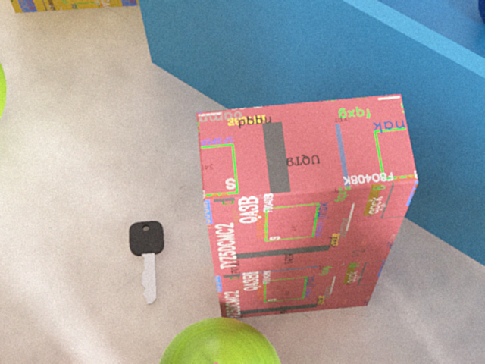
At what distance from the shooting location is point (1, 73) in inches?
20.15

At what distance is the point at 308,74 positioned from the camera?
1.470 ft

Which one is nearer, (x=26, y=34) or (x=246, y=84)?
(x=246, y=84)

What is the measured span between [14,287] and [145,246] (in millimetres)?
81

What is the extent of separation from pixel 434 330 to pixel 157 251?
170mm

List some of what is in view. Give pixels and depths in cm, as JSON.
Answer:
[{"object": "box", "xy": [303, 201], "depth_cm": 33.9}]

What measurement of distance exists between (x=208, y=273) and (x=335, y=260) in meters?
0.114

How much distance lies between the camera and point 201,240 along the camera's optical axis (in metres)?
0.511

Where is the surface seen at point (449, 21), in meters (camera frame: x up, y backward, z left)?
(0.109, -0.570, -0.141)

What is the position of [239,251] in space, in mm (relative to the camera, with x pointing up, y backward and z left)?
(-32, -386, 2)

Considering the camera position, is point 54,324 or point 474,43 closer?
point 54,324

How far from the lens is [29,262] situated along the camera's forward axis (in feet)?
1.663

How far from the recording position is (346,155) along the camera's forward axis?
0.338 meters

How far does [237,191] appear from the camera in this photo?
13.06 inches

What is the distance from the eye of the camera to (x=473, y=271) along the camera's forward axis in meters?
0.499

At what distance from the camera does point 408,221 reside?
1.685 feet

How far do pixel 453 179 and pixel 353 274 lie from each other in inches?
2.89
